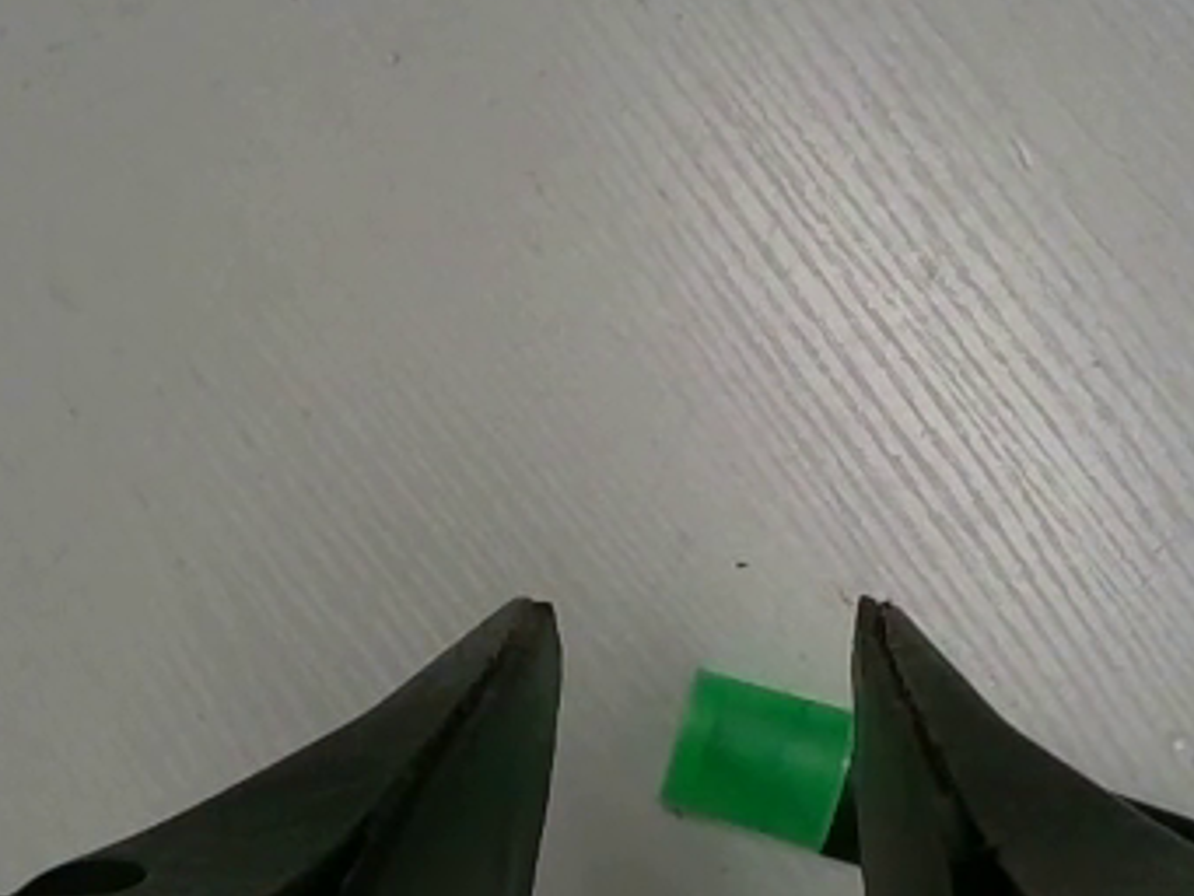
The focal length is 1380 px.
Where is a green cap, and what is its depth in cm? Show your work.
Pixel: (765, 757)
Endpoints: (742, 826), (780, 691)
Apparent size = √((780 − 742)² + (826 − 691)²) = 140 px
Actual size ≈ 2.6 cm
Depth = focal length × actual size / apparent size = 1380 × 2.6 / 140 = 25.6 cm
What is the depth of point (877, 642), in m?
0.130
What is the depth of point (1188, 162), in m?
0.274
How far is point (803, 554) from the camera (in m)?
0.270
